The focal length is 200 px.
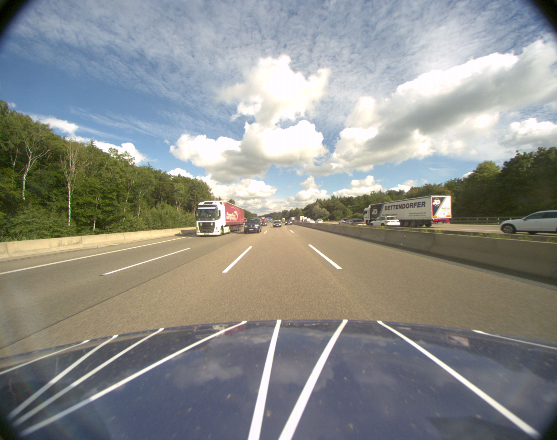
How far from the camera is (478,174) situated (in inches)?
1399

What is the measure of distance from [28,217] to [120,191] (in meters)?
15.5

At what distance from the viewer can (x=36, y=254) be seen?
408 inches

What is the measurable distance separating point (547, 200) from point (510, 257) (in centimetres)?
3565

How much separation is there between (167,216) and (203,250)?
47.7 meters

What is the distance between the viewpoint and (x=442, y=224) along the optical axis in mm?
23120

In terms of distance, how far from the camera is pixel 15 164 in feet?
91.7

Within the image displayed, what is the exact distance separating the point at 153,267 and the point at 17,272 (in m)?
5.04

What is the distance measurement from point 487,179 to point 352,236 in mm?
36260

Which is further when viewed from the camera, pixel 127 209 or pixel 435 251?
pixel 127 209

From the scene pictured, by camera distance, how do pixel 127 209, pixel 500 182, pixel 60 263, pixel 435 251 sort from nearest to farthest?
pixel 435 251 → pixel 60 263 → pixel 500 182 → pixel 127 209

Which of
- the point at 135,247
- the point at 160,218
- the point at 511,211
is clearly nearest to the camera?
the point at 135,247

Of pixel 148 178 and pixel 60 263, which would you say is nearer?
pixel 60 263

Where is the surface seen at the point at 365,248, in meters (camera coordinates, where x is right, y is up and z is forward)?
(4.45, -1.39, 10.18)

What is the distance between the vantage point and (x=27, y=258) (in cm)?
983

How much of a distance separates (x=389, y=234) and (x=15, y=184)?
4588 cm

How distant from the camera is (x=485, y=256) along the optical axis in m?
5.88

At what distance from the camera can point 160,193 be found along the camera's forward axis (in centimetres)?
7173

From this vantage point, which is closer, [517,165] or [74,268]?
[74,268]

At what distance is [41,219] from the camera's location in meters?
25.8

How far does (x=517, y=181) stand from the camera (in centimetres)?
2890

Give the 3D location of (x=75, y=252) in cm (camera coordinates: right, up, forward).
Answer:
(-1231, -181, 1180)

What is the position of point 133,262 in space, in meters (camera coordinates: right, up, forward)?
(-6.50, -1.78, 8.74)
